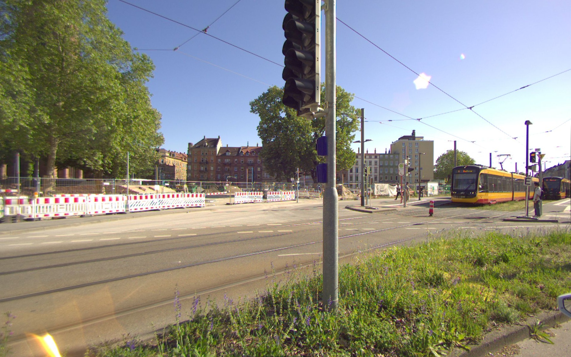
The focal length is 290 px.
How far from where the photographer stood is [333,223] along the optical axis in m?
11.5

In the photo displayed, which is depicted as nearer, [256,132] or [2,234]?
[2,234]

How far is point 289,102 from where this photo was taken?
3.23 m

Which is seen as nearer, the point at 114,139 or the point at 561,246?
the point at 561,246

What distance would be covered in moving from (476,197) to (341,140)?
32934mm

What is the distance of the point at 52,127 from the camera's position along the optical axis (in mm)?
27278

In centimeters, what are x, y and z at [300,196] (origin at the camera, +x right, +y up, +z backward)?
(162, -190, -3588)

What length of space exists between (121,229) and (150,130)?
33860 millimetres

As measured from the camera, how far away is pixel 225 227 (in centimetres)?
1022

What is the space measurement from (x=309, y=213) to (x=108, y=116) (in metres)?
19.8

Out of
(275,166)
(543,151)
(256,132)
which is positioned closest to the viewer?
(543,151)

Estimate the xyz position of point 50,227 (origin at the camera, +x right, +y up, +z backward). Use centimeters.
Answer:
(-875, -165, -1080)

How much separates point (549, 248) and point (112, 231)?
11.7 m

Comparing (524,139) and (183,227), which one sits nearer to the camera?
(183,227)

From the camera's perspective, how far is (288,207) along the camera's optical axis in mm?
19914

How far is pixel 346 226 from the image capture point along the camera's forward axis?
10680mm

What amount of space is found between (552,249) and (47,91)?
113 ft

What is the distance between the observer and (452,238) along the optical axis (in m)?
7.22

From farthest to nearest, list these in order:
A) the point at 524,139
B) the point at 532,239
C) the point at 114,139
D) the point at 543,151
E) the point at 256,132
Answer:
the point at 256,132
the point at 114,139
the point at 543,151
the point at 524,139
the point at 532,239

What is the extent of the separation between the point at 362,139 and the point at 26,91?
1025 inches

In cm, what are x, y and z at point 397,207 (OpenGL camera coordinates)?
(741, -175, -1985)

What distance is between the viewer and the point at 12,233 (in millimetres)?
9388

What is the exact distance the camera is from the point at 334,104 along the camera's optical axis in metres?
2.91
